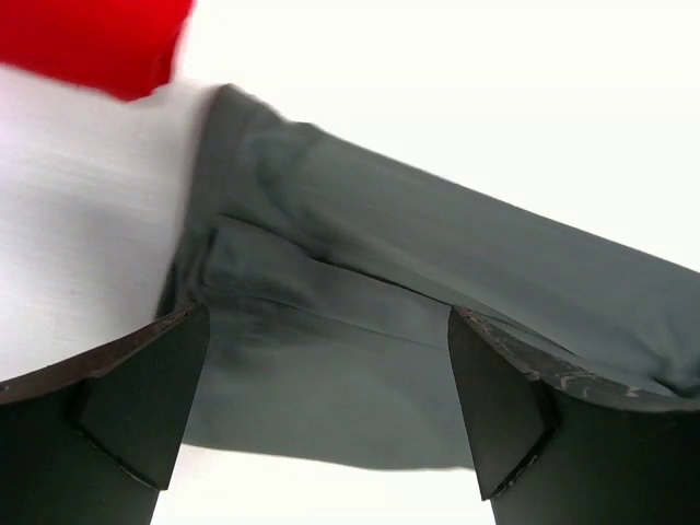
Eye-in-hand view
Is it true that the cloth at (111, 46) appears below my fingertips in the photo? No
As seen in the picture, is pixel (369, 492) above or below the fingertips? Below
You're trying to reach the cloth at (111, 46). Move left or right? left
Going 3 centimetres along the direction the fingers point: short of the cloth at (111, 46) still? Yes
